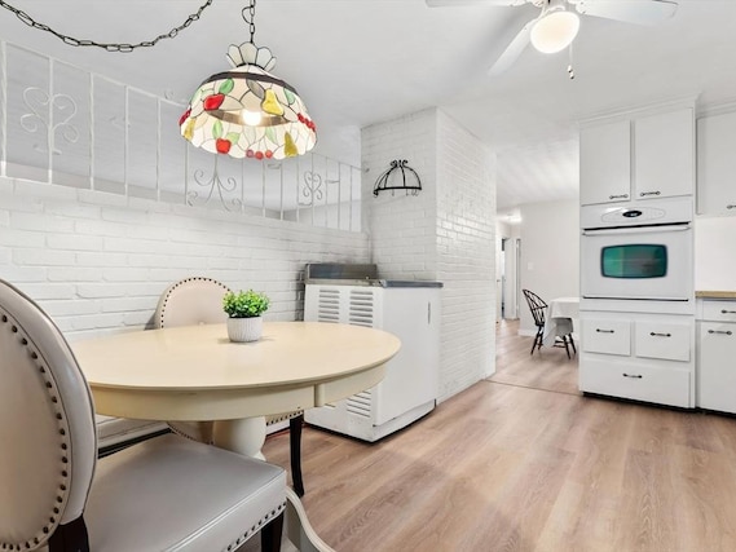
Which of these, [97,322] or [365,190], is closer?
[97,322]

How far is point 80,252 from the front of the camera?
1.71 meters

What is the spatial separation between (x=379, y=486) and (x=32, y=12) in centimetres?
290

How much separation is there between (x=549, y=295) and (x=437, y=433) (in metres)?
5.18

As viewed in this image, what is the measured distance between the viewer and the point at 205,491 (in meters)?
0.90

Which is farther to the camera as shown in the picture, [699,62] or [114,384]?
[699,62]

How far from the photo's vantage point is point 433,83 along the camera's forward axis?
2.74m

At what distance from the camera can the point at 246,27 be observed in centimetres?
210

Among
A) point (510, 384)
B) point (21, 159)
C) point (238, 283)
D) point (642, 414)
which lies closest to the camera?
point (238, 283)

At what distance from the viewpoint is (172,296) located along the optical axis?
1.90 metres

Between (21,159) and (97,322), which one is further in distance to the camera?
(21,159)

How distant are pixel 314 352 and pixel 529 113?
3031 millimetres

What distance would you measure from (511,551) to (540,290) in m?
6.12

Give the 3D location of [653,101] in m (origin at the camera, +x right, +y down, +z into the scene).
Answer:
(2.16, -1.32, 3.07)

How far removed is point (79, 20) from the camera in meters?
1.97

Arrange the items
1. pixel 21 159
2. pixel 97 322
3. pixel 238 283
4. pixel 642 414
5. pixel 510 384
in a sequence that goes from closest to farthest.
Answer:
pixel 97 322 < pixel 238 283 < pixel 642 414 < pixel 510 384 < pixel 21 159

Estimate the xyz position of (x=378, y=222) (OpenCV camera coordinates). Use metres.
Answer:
(0.09, -0.47, 3.45)

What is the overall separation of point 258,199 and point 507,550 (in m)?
6.79

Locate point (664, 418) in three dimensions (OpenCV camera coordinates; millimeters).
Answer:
(2095, 1009, 2872)

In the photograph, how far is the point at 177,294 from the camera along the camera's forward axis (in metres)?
1.92

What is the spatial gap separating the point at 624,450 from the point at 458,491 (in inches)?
45.6

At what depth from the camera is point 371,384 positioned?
1095 millimetres

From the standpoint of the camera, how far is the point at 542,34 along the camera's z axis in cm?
164
